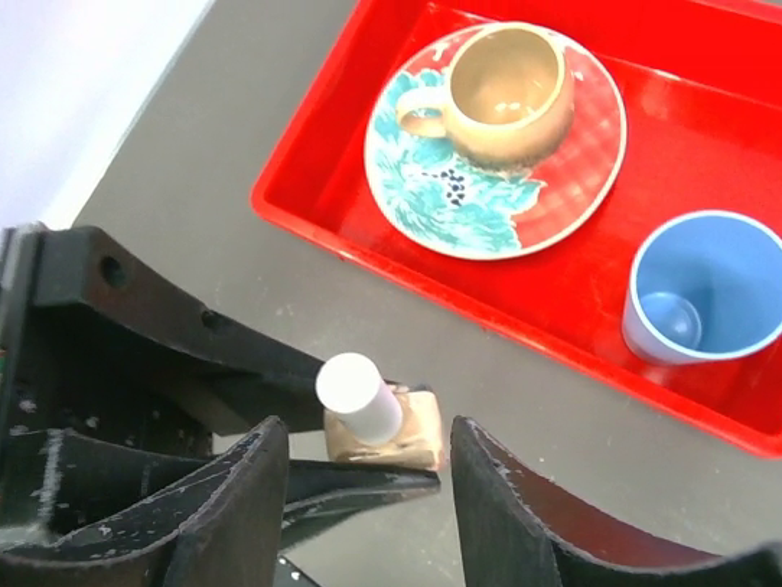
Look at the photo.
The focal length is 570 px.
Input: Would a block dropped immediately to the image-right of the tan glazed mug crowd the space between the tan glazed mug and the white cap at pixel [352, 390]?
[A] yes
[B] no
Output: B
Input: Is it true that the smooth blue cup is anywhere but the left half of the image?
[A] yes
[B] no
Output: A
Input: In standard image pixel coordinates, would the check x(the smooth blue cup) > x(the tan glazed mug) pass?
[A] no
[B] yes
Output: B
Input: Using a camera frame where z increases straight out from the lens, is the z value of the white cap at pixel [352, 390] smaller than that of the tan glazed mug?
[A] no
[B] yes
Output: B
